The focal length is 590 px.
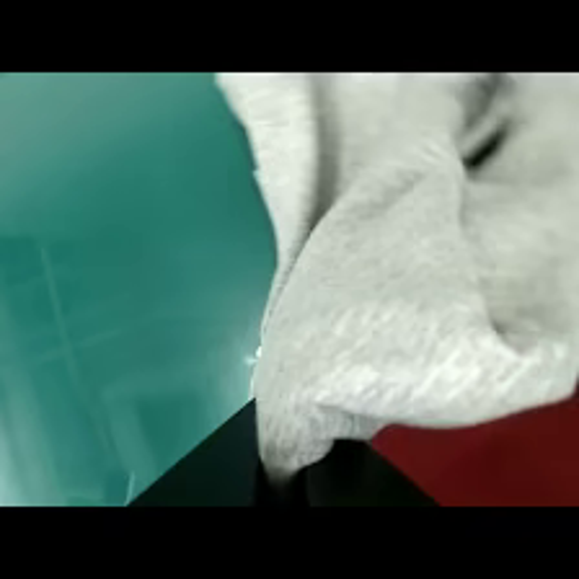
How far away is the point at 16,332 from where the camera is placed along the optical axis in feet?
1.580

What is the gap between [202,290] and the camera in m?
0.410

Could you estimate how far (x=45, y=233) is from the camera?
461mm

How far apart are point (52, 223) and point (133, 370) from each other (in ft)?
0.429

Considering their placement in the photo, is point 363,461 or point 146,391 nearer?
point 363,461

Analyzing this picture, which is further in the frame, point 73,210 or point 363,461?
point 73,210

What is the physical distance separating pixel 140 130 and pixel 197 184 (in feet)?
0.200

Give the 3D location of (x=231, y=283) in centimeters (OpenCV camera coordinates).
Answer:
(-1.3, -2.6, 40.0)

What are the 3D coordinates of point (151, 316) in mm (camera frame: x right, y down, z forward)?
(-73, -4, 431)

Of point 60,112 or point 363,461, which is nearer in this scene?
point 363,461

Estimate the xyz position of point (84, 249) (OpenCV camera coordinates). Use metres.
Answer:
(-0.127, -0.055, 0.449)

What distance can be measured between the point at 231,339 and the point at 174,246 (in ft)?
0.254

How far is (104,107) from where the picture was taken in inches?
17.09

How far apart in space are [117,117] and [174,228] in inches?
3.72

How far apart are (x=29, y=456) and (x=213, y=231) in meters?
0.250

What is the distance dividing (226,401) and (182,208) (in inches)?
5.47

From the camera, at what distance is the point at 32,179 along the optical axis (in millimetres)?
463

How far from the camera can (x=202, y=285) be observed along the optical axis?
411 mm

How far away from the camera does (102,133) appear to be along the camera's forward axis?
1.430 feet

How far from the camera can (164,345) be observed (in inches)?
16.82

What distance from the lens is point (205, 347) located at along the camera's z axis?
0.414m
